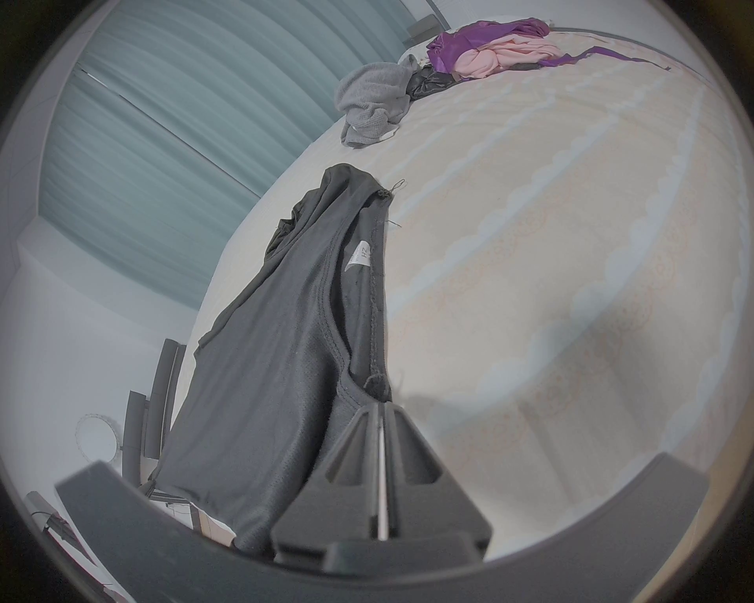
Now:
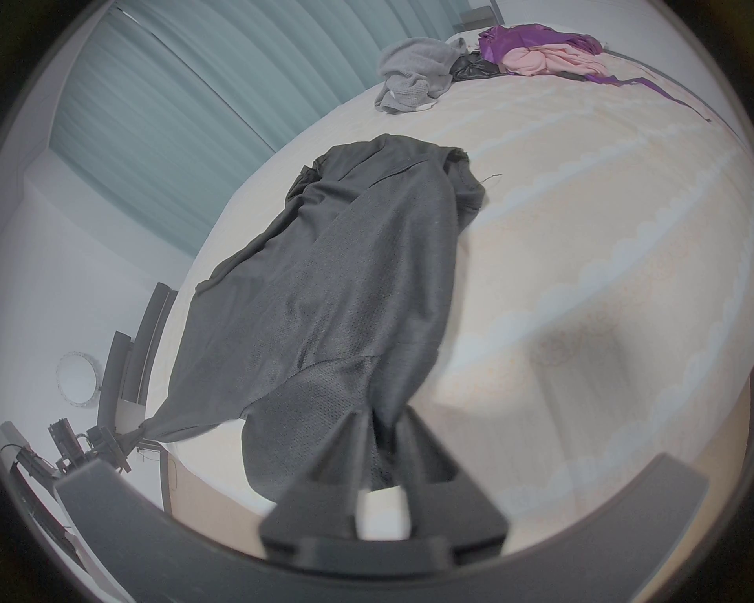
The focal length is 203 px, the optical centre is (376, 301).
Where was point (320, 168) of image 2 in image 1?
[298, 215]
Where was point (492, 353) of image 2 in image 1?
[485, 411]
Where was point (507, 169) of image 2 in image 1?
[477, 193]
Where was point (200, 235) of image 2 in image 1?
[200, 288]
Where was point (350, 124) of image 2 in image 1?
[321, 164]
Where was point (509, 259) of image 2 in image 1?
[492, 302]
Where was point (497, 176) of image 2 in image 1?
[468, 202]
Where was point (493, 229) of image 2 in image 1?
[472, 268]
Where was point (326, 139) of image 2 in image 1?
[301, 182]
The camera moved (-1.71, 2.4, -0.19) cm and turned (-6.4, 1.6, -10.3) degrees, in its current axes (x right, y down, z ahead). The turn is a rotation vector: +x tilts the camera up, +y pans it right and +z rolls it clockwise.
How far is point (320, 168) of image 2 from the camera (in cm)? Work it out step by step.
Match in image 1: (298, 215)
Lens distortion: too large to triangulate
Depth by eye ≈ 29.5 cm
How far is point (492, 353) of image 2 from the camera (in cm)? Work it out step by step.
Match in image 1: (485, 411)
Lens distortion: too large to triangulate
Depth by eye ≈ 8.8 cm
